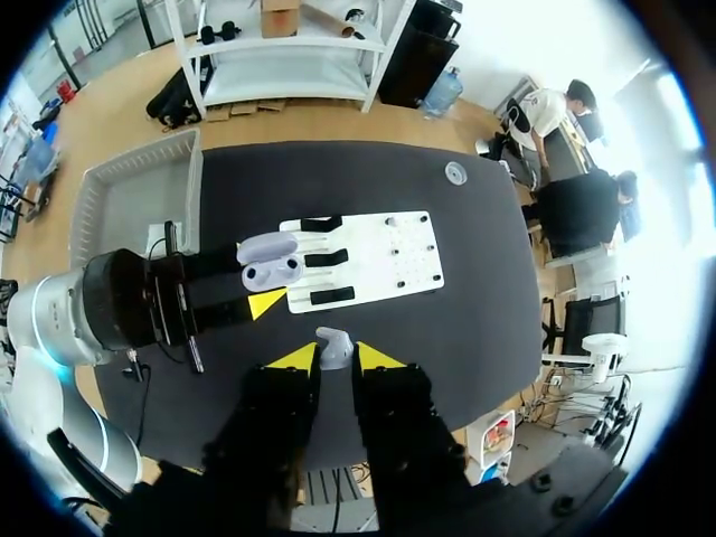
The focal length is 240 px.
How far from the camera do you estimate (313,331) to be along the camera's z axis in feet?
1.249

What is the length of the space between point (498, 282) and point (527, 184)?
1490mm

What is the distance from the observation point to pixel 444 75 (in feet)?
3.967

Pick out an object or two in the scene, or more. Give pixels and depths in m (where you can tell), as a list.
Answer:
- earbud (332,344)
- case (271,261): 0.180 m
- box (140,152)

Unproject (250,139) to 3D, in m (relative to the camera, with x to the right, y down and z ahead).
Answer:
(-0.575, -0.747, 1.233)

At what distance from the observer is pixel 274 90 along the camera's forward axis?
117.5 cm

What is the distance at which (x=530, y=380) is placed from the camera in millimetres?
457

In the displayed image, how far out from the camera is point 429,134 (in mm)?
1507

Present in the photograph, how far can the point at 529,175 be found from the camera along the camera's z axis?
4.206ft

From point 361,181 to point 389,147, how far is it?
12.8 cm

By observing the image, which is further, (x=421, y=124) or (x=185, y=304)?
(x=421, y=124)

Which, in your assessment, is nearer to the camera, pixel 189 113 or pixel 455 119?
pixel 189 113

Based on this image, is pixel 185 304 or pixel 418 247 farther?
pixel 418 247

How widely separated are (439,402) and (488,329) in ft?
0.648

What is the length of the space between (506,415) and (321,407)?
4.335 feet

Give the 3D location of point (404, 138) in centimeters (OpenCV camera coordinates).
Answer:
(41.9, -85.3, 144.7)

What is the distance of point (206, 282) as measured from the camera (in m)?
0.359

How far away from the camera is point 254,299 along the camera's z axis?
182 mm
